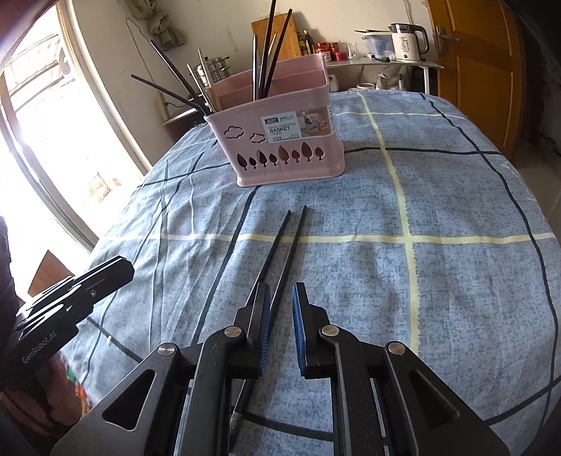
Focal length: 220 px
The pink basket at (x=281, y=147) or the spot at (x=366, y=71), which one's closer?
The pink basket at (x=281, y=147) is closer.
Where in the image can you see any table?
(x=456, y=218)
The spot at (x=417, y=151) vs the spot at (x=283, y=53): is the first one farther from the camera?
no
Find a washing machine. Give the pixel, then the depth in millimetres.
I can't spot any washing machine.
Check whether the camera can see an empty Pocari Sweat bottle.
no
